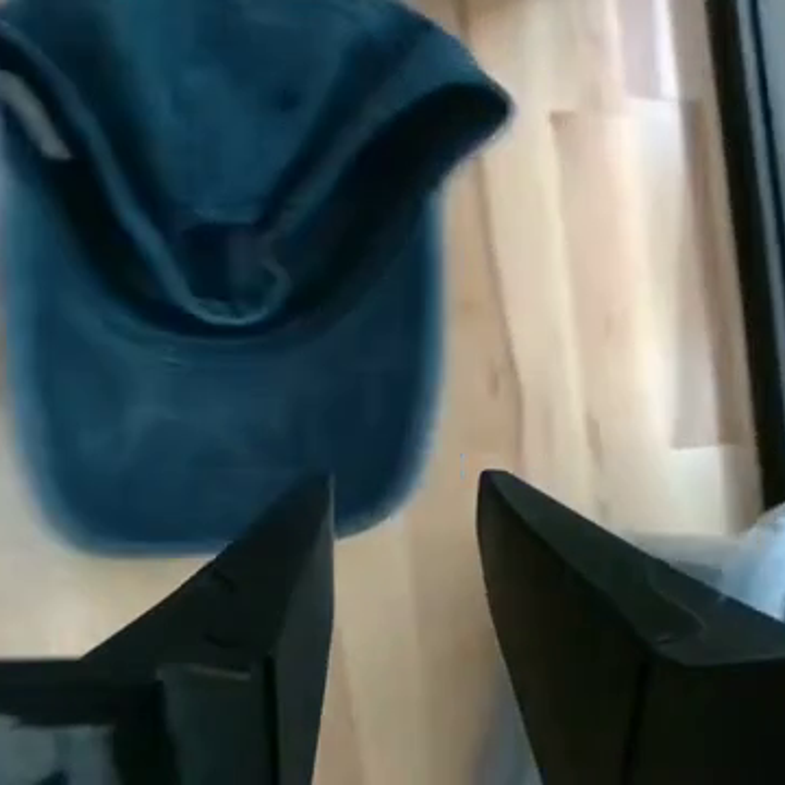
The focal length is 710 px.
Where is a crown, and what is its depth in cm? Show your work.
Pixel: (212, 260)
Edges: (31, 167), (452, 167)
Apparent size = 452 - 31 = 421 px
Real size: about 14.8 cm
Depth = focal length * real size / apparent size = 710 * 14.8 / 421 = 25.0 cm
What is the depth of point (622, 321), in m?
0.338
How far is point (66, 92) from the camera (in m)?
0.228
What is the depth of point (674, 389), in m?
0.344
